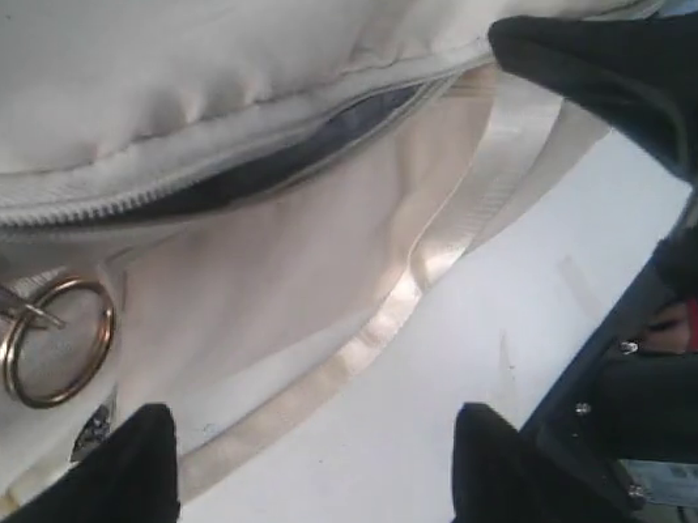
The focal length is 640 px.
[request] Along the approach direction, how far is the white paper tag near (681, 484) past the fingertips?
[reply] ~0.237 meters.
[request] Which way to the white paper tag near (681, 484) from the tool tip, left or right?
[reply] Right.
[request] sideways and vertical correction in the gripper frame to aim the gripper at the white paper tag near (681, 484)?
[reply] Right: 0.235 meters; down: 0.194 meters.
